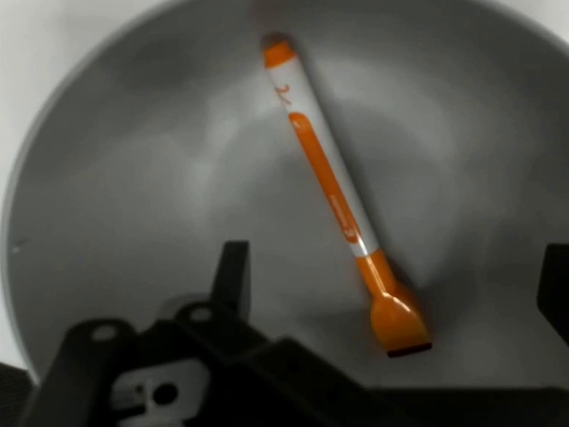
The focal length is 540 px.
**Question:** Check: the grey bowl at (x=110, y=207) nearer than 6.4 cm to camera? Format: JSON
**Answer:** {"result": false}

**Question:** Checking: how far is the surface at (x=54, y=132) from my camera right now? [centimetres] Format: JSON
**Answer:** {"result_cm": 13.2}

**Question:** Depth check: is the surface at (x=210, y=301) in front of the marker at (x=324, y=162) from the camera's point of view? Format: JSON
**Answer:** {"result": true}

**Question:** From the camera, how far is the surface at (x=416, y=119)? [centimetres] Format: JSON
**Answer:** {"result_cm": 17.0}

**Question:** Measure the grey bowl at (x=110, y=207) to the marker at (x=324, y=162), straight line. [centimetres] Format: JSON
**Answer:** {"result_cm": 6.6}

